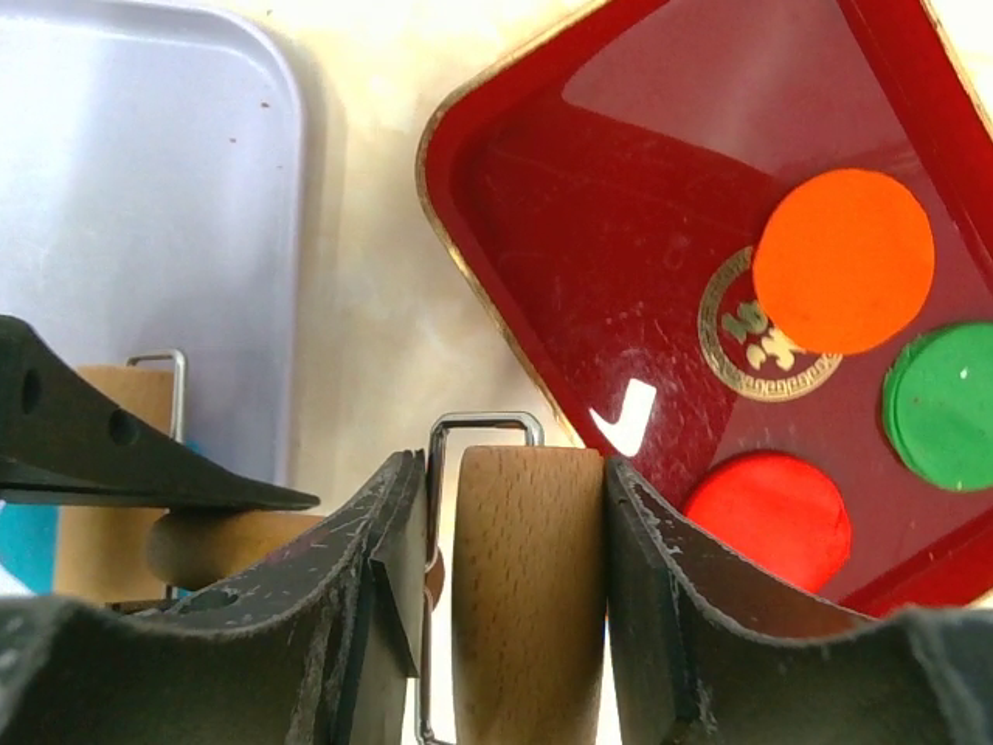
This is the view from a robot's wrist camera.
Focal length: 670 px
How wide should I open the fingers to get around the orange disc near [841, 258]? 64 millimetres
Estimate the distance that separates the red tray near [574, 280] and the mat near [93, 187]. 165 millimetres
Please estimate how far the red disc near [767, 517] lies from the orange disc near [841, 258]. 94 millimetres
